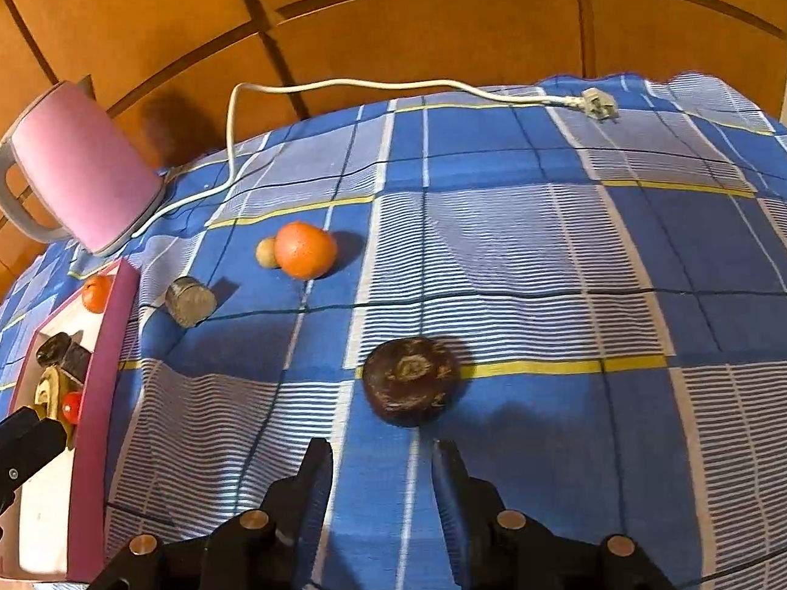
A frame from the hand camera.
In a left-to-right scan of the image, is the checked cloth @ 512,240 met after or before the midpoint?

after

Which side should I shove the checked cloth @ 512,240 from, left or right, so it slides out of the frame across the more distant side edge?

right

